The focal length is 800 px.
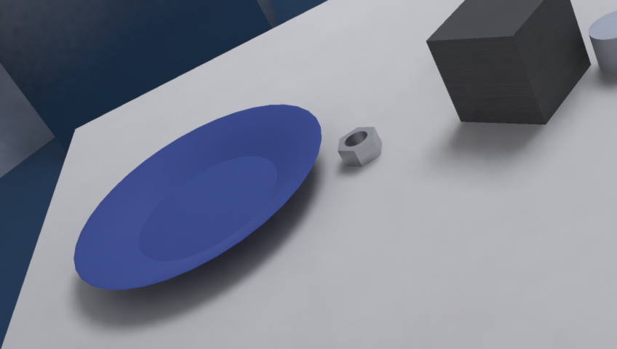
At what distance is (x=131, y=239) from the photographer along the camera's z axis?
0.584 metres

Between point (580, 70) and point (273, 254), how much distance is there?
0.725 ft

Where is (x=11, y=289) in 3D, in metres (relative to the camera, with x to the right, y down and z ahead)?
(-0.852, 0.328, 2.306)

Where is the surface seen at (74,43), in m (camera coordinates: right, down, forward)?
(-0.784, -0.438, 2.697)

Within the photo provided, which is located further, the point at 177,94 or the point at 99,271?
the point at 177,94

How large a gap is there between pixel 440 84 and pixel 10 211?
250.5cm

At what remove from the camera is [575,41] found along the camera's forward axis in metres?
0.489

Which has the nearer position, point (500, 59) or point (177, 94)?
point (500, 59)

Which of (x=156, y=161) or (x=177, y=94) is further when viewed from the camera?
(x=177, y=94)

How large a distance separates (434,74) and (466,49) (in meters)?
0.115

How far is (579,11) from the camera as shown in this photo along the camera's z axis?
1.855 ft

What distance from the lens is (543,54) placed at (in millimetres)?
466

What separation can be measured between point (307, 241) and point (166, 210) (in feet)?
0.505

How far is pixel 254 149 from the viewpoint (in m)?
0.610

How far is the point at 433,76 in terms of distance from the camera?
1.924 feet

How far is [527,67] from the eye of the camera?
0.457m

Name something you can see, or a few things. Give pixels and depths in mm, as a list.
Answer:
- plate (197, 197): 594 mm
- cube (509, 59): 457 mm
- nut (359, 147): 524 mm

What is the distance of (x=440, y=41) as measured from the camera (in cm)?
48.3
